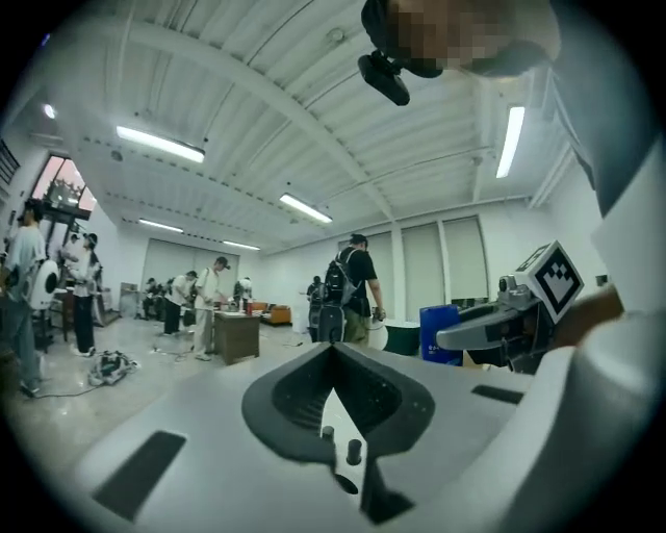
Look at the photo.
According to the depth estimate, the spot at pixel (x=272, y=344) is 325 centimeters from the camera.
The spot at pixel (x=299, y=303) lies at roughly 452 centimeters from the camera.
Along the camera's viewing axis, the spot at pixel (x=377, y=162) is 210 centimeters out.
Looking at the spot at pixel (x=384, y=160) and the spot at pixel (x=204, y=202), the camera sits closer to the spot at pixel (x=384, y=160).
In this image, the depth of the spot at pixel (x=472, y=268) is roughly 270 centimeters.
